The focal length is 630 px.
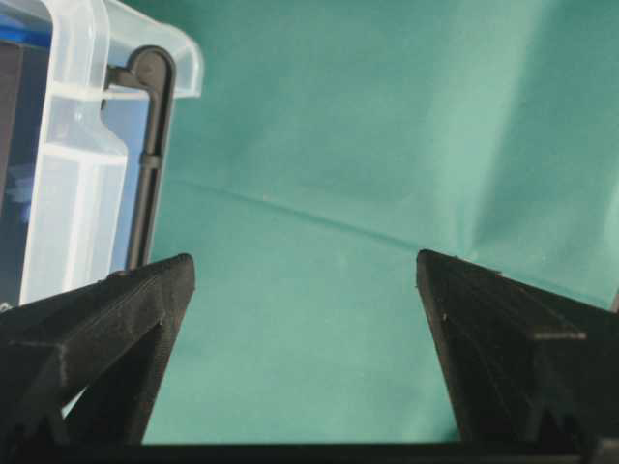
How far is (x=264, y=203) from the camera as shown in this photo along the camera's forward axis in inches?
14.65

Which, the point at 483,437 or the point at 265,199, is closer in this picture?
the point at 483,437

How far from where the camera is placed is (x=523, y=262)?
14.35 inches

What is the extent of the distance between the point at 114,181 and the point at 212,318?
18.6 centimetres

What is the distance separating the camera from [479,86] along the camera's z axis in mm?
349

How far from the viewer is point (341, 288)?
0.378 meters

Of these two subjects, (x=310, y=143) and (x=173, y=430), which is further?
(x=173, y=430)

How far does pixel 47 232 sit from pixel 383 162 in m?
0.204

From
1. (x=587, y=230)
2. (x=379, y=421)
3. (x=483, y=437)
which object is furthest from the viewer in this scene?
(x=379, y=421)

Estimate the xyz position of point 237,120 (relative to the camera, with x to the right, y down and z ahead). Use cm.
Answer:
(-4.0, -7.1, 36.4)

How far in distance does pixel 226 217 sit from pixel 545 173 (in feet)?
0.609

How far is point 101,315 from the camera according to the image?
0.106 meters

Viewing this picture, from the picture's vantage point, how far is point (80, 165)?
20.8 cm

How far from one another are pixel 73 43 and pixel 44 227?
6.2 cm

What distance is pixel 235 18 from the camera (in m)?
0.354

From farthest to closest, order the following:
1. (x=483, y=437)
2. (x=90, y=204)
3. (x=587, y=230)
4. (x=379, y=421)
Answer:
1. (x=379, y=421)
2. (x=587, y=230)
3. (x=90, y=204)
4. (x=483, y=437)

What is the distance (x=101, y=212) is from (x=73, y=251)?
0.016 meters

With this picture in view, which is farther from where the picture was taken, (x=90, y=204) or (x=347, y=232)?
(x=347, y=232)

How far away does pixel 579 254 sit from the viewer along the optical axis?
36.0 centimetres

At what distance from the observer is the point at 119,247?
0.885ft

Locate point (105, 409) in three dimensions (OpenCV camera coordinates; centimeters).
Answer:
(-3.8, 3.2, 12.0)

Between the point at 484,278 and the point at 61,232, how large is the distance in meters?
0.147

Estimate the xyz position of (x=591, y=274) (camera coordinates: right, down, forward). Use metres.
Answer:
(0.164, 0.018, 0.361)
